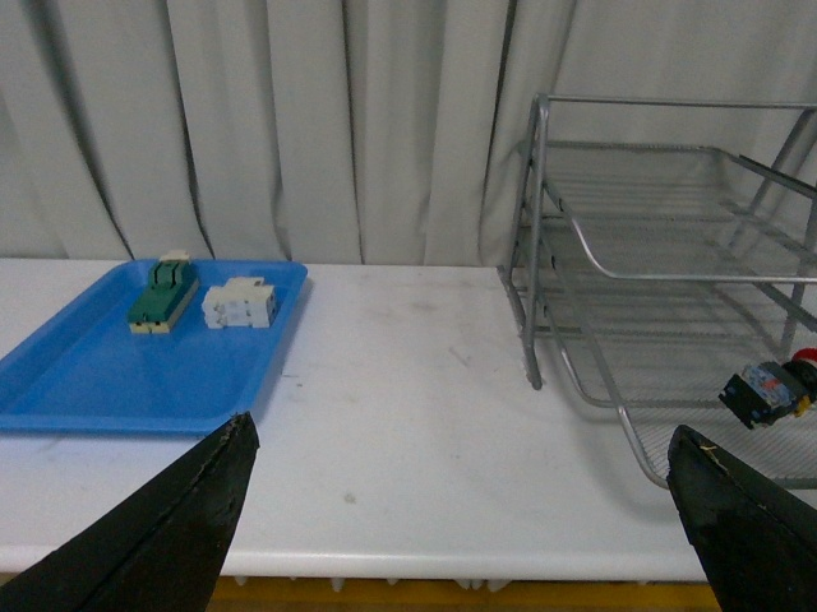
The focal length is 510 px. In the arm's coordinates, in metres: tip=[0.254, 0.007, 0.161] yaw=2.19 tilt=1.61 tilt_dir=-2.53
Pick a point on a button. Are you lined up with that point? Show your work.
Button: at (766, 385)
Where the gripper would land if lowered vertically: below the picture
Error right in the picture: about 0.226 m
Error up in the picture: about 0.185 m
Picture right, in the arm's axes = (cos(yaw), sin(yaw)) = (cos(2.19), sin(2.19)) = (-0.580, 0.814)
Picture up, in the arm's axes = (-sin(yaw), cos(yaw)) = (-0.814, -0.580)
Move = error right * picture right + error up * picture up = 0.226 * (-0.580, 0.814) + 0.185 * (-0.814, -0.580) = (-0.282, 0.077) m
Target = tip + move = (0.254, 0.007) + (-0.282, 0.077) = (-0.028, 0.084) m
Distance to move = sqrt((-0.282)^2 + 0.077^2) = 0.292 m
Lined up (within 0.02 m)? 0.292 >= 0.02, so no
